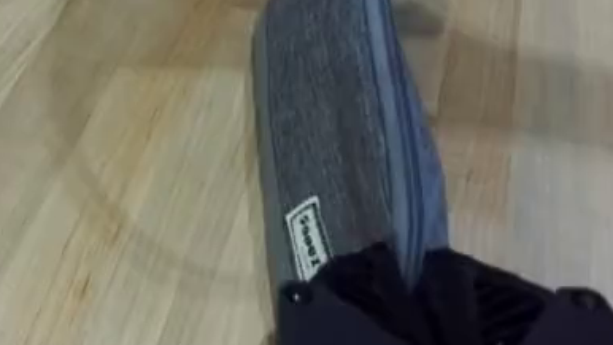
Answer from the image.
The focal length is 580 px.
Q1. How far off is the bag near (342, 132) from the point at (339, 312)? (Unit: inches) Just the number.
A1. 4.4

Q2. What depth would a depth sensor at the camera report for the bag near (342, 132)? (Unit: inches) Just the number.
A2. 9.2

Q3. Tell me the distance between the camera and the point at (57, 147). (Unit: inches) Just the number.
A3. 11.5

Q4. Is the point at (43, 24) nearer to the point the photo was taken from than the point at (339, 312)?
A4. No.

Q5. Which is closer to where the photo was taken from, the point at (208, 105) or the point at (159, 229)?
A5. point at (159, 229)

Q6. How far is the point at (156, 116) from where the picture was taken? (Unit: inches) Just the number.
A6. 12.3

Q7. Check: the point at (32, 42) nearer than 20 inches to camera?
A7. Yes.

Q8. How far apart are the point at (57, 147) and the point at (43, 24) in real space, point to point? (Unit: inches) Just the number.
A8. 3.5

